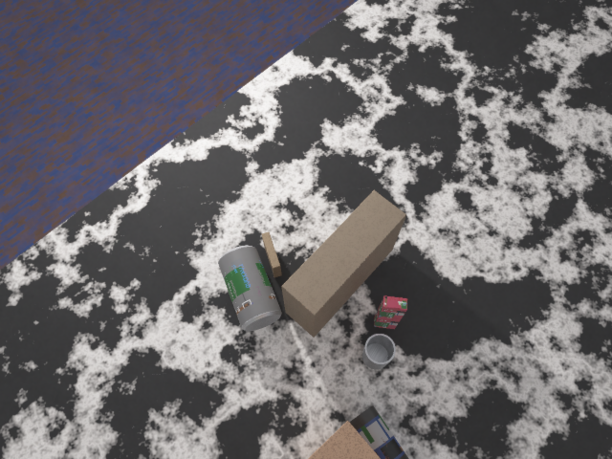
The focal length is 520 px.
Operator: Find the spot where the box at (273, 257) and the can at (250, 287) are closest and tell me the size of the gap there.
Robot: 11 millimeters
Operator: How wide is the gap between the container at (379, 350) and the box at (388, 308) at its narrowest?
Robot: 23 millimeters
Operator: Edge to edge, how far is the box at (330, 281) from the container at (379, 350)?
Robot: 68 millimeters
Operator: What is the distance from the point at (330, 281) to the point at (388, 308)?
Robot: 91 millimeters
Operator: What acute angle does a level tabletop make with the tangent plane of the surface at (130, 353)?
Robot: 0 degrees
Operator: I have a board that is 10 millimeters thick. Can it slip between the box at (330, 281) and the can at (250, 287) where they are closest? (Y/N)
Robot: N
